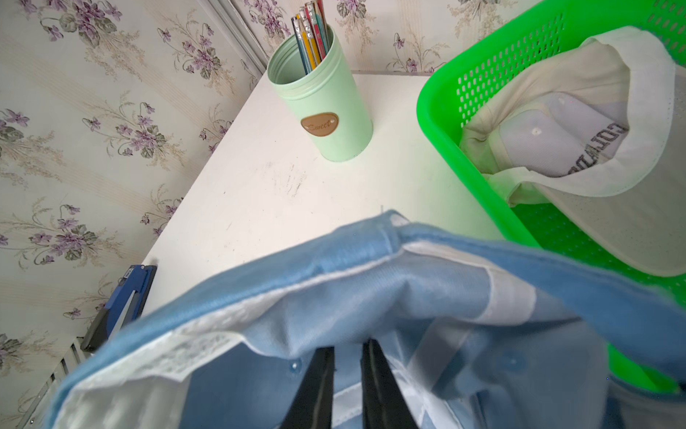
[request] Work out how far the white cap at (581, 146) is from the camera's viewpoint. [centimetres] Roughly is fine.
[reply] 25 cm.
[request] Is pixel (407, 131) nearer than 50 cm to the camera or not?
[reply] Yes.
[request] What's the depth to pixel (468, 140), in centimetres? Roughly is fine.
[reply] 31 cm.
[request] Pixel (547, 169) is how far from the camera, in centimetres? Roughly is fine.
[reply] 25 cm.
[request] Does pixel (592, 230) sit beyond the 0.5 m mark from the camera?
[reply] No.
